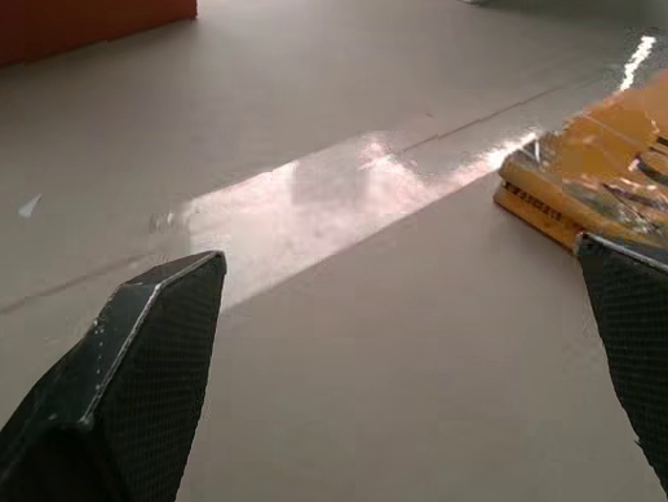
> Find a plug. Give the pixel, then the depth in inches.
Not in the image
> Which one is closer to the lens, pixel 345,259 or pixel 394,180, in this image?
Pixel 345,259
> Tell me if pixel 206,162 is farther away than pixel 523,251.
Yep
> Where in the image can you see a yellow book?
667,157
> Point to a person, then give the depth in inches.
Can't see any person
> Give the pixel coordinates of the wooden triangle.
Wooden triangle not visible
